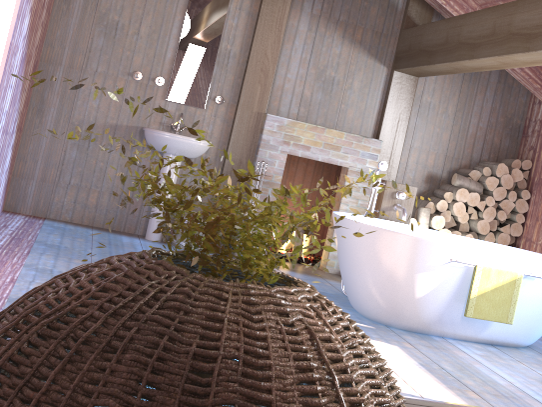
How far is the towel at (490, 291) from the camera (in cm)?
591.3
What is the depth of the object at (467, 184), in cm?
839.7
